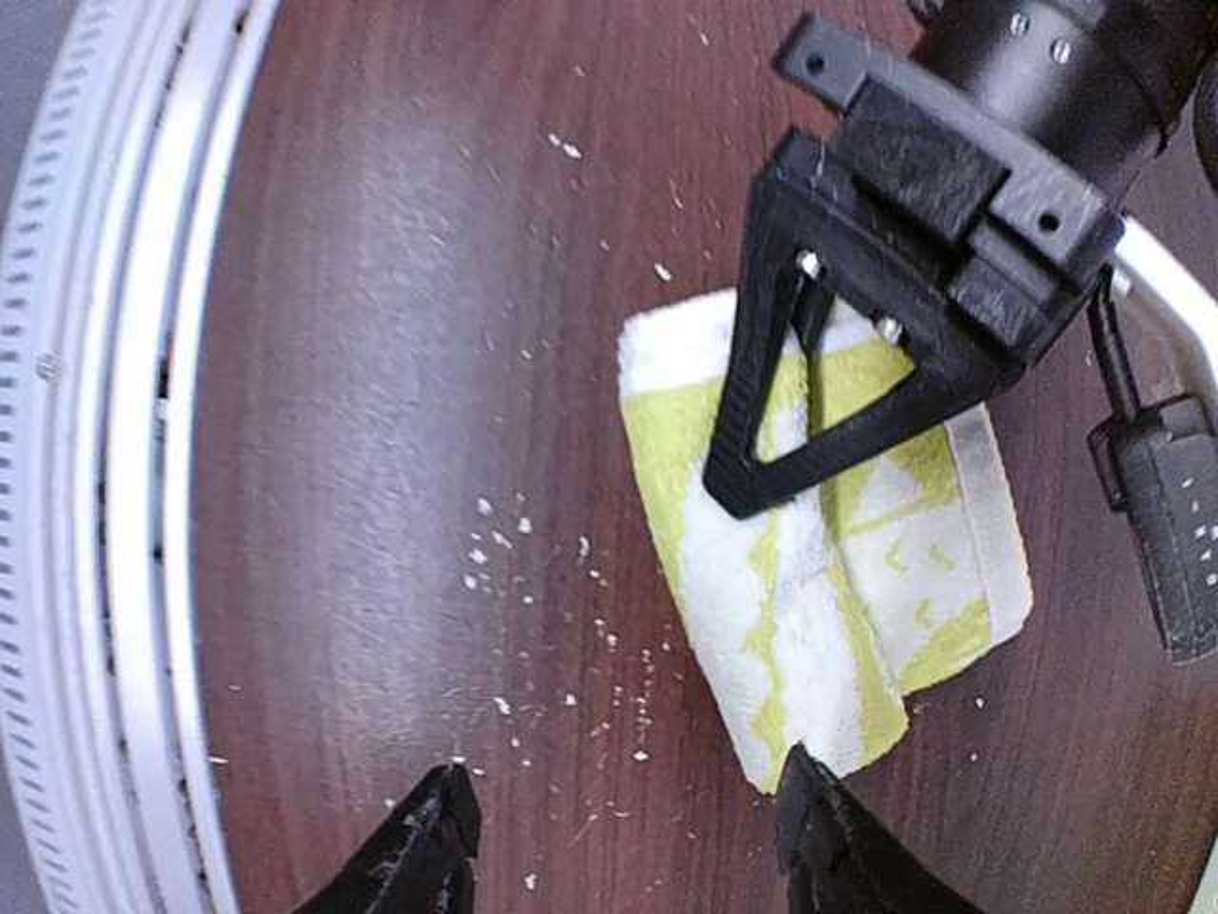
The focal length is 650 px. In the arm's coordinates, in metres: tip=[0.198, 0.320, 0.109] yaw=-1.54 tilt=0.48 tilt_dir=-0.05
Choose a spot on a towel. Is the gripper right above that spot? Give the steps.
Towel: at (830, 604)
Going straight down, the gripper lands at: (615, 656)
Offset right in the picture: about 0.054 m
Offset up in the picture: about 0.019 m
Picture right, in the arm's axes = (cos(yaw), sin(yaw)) = (cos(-1.54), sin(-1.54)) = (0.031, -1.000)
Picture up, in the arm's axes = (-sin(yaw), cos(yaw)) = (1.000, 0.031)
Move = offset right * picture right + offset up * picture up = 0.054 * (0.031, -1.000) + 0.019 * (1.000, 0.031) = (0.021, -0.053) m
Target = tip + move = (0.198, 0.320) + (0.021, -0.053) = (0.219, 0.267) m
Length of the move = sqrt(0.021^2 + (-0.053)^2) = 0.057 m
Lined up (within 0.02 m)? 0.057 >= 0.02, so no
